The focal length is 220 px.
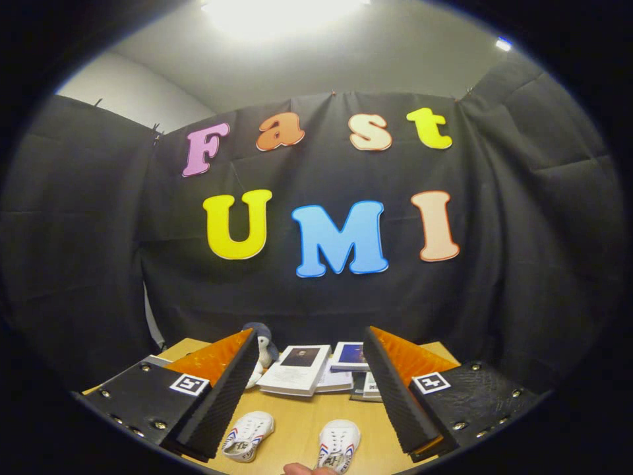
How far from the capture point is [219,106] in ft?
6.707

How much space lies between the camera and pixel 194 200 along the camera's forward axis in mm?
966

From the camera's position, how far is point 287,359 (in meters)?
0.597

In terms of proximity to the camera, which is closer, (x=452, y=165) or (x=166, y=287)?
(x=452, y=165)

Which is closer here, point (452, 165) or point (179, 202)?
point (452, 165)

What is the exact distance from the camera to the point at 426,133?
0.801 m

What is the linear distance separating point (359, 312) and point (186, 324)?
880mm

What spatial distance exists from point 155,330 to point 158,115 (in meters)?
2.067

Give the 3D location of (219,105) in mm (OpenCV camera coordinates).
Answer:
(-1199, -1922, 2039)

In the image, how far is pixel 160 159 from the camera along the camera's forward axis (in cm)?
107.6

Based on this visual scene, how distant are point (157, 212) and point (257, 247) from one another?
2.402ft

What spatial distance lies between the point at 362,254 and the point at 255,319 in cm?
55.1

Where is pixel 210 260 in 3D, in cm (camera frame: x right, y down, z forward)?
(-48.7, 12.0, 90.9)

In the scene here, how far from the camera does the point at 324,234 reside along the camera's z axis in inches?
32.83

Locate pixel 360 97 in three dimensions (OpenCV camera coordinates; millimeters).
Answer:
(230, -837, 888)

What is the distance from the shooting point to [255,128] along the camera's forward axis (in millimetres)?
961

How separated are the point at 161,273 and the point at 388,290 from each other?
1.141m

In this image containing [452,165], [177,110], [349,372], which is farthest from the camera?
[177,110]

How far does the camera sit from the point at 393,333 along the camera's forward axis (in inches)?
29.46

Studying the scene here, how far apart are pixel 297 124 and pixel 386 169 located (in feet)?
1.650

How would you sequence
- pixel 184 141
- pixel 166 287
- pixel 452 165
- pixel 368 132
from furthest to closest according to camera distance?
pixel 184 141, pixel 166 287, pixel 368 132, pixel 452 165

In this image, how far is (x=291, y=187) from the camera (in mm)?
881

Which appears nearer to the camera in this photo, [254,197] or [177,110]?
[254,197]
